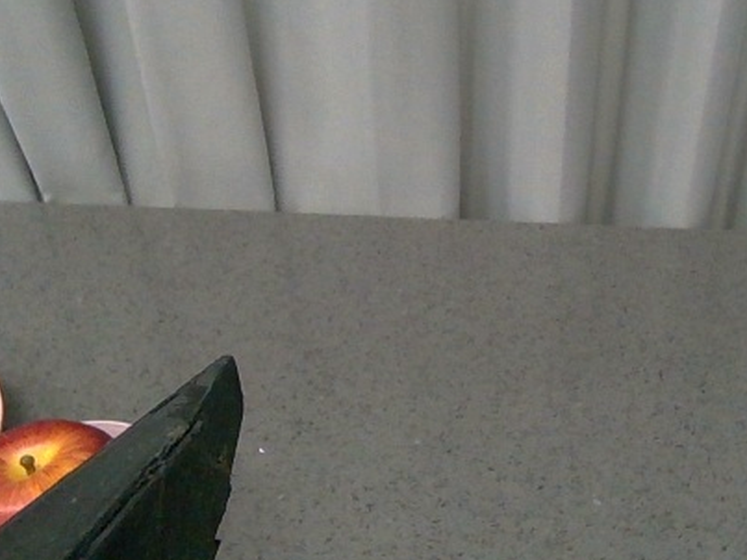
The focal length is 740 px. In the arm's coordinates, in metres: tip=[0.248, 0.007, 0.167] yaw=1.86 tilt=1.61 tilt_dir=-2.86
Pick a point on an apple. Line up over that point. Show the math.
Apple: at (28, 458)
Where the gripper would land: below the picture
Offset right in the picture: about -0.206 m
Offset up in the picture: about 0.158 m
Picture right, in the arm's axes = (cos(yaw), sin(yaw)) = (cos(1.86), sin(1.86)) = (-0.285, 0.958)
Picture up, in the arm's axes = (-sin(yaw), cos(yaw)) = (-0.958, -0.285)
Move = offset right * picture right + offset up * picture up = -0.206 * (-0.285, 0.958) + 0.158 * (-0.958, -0.285) = (-0.093, -0.242) m
Target = tip + move = (0.248, 0.007) + (-0.093, -0.242) = (0.155, -0.235) m
Distance to move = sqrt((-0.093)^2 + (-0.242)^2) = 0.259 m
Lined up to begin with (within 0.02 m)? 0.259 >= 0.02, so no
